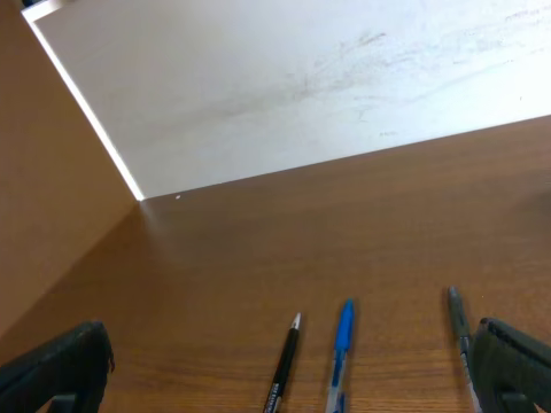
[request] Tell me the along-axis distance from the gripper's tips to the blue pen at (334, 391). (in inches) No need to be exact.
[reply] Looks like 4 inches.
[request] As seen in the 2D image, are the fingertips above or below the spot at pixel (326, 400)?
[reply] The fingertips appear above the spot at pixel (326, 400) in the 2D image.
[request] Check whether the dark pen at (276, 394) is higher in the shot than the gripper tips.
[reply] No.
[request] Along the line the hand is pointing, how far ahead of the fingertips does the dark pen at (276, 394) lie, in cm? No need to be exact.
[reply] 12 centimeters ahead.
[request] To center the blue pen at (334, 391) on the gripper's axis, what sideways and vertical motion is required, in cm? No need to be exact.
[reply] Shift 3 centimeters right and 16 centimeters down.
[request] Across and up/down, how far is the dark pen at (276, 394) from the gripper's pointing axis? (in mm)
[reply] Go 15 millimeters left and 177 millimeters down.
